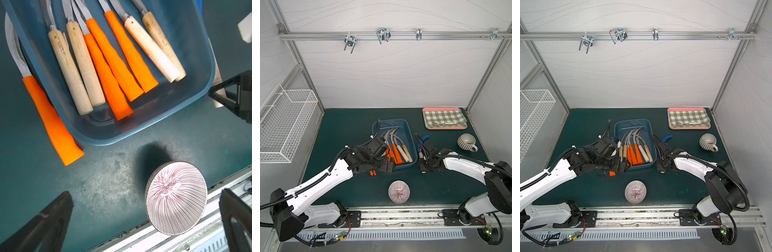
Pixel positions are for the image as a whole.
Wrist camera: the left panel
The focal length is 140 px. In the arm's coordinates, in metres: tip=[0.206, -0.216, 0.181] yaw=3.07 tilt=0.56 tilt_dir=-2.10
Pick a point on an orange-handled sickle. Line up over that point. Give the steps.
Orange-handled sickle: at (51, 118)
Going straight down, the gripper lands at: (116, 154)
Error right in the picture ≈ -0.105 m
Error up in the picture ≈ 0.061 m
Picture right, in the arm's axes = (cos(yaw), sin(yaw)) = (cos(3.07), sin(3.07)) = (-0.997, 0.072)
Picture up, in the arm's axes = (-sin(yaw), cos(yaw)) = (-0.072, -0.997)
Move = error right × picture right + error up × picture up = -0.105 × (-0.997, 0.072) + 0.061 × (-0.072, -0.997) = (0.100, -0.068) m
Goal = tip + move = (0.206, -0.216) + (0.100, -0.068) = (0.306, -0.284) m
Length of the move = √(0.100² + (-0.068)²) = 0.121 m
Lined up to begin with (within 0.02 m)? 0.121 ≥ 0.02, so no
